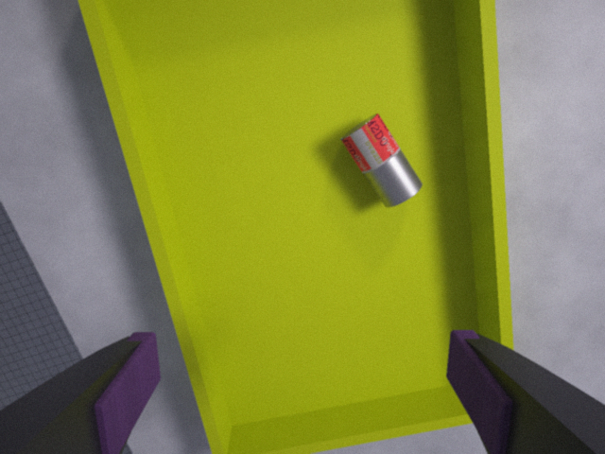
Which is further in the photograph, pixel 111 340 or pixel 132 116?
pixel 111 340

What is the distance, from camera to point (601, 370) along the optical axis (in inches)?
11.53

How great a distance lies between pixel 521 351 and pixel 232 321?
21.3 cm

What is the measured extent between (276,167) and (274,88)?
0.047 metres

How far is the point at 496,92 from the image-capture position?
20.8 cm

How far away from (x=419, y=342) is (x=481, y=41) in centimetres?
19.5

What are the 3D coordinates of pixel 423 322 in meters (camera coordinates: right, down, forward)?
(0.085, 0.067, 0.273)

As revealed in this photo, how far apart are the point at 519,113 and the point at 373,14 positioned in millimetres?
110

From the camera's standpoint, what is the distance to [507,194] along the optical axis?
256 mm

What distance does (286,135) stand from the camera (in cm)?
23.8

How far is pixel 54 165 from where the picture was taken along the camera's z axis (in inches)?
9.44

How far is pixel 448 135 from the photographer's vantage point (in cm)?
24.2

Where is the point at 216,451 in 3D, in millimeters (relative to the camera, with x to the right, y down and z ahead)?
(-57, 148, 256)

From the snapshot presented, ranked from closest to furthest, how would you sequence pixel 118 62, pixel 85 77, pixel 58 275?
pixel 118 62
pixel 85 77
pixel 58 275

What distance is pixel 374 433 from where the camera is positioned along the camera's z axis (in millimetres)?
258

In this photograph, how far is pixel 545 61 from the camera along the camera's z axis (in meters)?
0.237

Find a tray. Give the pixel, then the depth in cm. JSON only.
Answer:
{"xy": [295, 218], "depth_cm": 25.1}

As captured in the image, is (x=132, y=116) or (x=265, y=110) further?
(x=265, y=110)

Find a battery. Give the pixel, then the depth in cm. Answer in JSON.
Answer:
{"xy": [382, 161], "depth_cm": 21.9}
